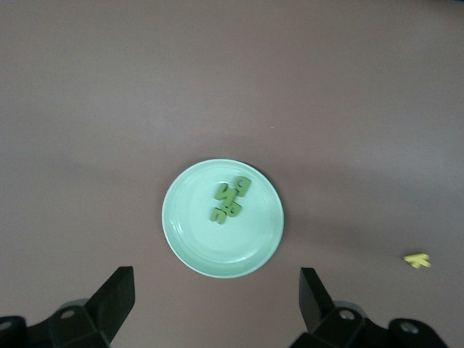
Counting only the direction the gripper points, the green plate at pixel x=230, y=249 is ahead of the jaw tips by thirty-two centimetres.
